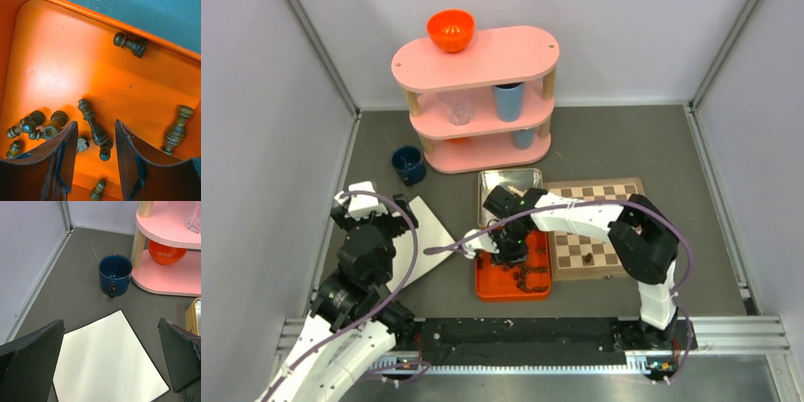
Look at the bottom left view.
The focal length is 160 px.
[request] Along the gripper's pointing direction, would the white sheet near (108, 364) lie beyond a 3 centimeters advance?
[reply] yes
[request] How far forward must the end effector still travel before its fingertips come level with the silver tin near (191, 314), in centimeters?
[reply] roughly 15.8 centimeters
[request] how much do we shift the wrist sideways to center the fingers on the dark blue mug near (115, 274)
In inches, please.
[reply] right by 0.5 inches
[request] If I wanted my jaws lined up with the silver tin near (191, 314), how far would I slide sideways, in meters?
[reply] right by 0.201 meters
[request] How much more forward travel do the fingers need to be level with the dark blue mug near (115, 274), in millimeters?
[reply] roughly 299 millimeters
